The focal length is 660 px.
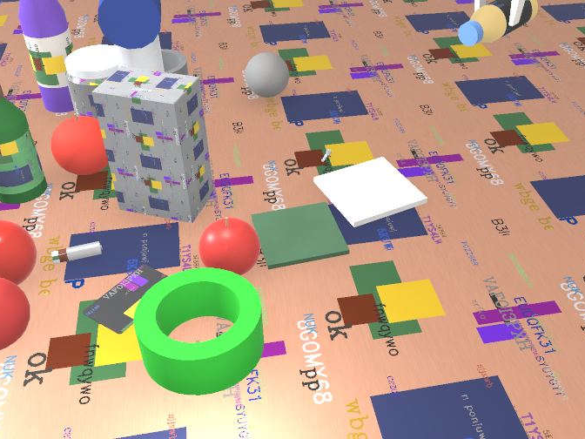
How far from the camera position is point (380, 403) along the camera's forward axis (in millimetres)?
577

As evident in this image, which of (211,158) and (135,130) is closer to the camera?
(135,130)

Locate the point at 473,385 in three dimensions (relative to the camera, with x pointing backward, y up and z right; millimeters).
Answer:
(-589, -150, 163)

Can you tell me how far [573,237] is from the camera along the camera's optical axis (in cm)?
74.4

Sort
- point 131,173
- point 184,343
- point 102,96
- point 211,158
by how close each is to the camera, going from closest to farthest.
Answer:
point 184,343, point 102,96, point 131,173, point 211,158

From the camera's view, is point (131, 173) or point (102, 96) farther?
point (131, 173)

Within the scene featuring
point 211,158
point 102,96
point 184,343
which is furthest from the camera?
point 211,158

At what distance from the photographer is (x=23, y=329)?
62.9cm

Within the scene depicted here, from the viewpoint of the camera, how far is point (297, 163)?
876mm

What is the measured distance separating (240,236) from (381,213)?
188 millimetres

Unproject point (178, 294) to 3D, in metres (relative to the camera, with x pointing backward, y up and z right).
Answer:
(-0.636, -0.072, -0.108)

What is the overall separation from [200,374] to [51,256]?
251mm

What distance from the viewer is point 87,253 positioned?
0.732 m

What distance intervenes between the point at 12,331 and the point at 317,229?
1.077 feet

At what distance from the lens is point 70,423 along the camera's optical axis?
574mm

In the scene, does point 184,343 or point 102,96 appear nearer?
point 184,343

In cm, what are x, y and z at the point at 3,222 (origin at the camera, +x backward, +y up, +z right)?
(-68.7, -0.3, -29.1)

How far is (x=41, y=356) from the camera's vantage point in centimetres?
63.3

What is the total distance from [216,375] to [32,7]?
1.956ft

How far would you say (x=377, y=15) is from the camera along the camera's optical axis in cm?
126.9

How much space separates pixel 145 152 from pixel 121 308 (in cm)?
17.4

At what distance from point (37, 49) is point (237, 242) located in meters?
0.469

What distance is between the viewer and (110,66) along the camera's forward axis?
2.940 feet
